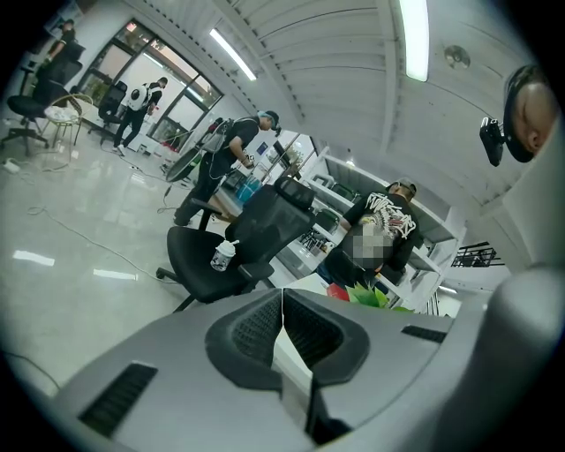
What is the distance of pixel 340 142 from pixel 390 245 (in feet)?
8.81

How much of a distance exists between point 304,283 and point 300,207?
1.786 feet

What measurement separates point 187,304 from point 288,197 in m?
0.96

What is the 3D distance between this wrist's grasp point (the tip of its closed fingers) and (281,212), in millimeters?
834

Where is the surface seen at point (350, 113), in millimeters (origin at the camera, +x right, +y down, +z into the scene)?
(1143, -1810, 1698)

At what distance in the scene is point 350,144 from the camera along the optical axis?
93.10 inches

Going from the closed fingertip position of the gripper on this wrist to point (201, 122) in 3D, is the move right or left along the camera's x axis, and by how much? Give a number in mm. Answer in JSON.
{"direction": "left", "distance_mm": 2170}

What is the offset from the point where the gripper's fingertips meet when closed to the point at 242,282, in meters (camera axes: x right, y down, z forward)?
(-0.224, 0.273, 0.568)

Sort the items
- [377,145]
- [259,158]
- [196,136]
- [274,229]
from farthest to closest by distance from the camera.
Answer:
1. [259,158]
2. [196,136]
3. [377,145]
4. [274,229]

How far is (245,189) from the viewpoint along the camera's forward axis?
417.6 cm

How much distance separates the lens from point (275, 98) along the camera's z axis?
2.41m

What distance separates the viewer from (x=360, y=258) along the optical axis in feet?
2.52

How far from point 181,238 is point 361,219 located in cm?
112.2

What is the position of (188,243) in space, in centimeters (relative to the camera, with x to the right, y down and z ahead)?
(-52.1, 11.6, 65.3)

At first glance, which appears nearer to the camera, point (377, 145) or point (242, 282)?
point (242, 282)

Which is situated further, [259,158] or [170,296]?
[259,158]

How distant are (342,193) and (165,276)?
1976 mm

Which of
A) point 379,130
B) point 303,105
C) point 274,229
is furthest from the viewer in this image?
point 303,105

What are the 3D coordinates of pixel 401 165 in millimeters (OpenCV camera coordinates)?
(2117, -1012, 1792)

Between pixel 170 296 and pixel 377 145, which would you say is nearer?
pixel 170 296

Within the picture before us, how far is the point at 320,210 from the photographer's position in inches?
66.54

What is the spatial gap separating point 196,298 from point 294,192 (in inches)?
33.55

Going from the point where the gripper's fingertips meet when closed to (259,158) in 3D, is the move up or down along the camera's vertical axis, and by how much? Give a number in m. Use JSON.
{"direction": "up", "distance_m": 2.427}

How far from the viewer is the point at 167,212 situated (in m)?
1.48

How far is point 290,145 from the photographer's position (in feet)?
18.48

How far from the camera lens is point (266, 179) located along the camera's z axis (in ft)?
17.98

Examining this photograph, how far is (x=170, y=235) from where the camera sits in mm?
606
